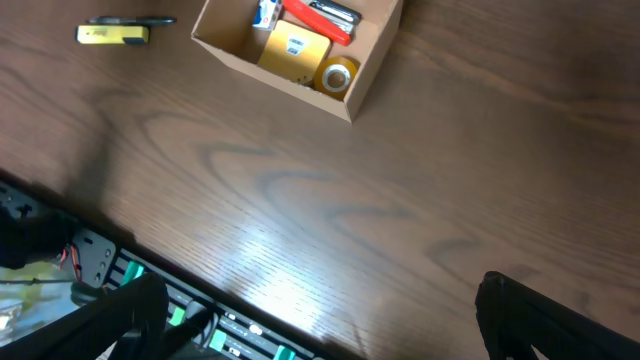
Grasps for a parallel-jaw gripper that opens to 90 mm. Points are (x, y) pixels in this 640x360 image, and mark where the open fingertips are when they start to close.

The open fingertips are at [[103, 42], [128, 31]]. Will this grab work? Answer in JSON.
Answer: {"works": false, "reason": "too_narrow"}

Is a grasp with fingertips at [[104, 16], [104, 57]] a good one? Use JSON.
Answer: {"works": true}

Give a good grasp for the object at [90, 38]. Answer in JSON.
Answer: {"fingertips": [[115, 51], [117, 22]]}

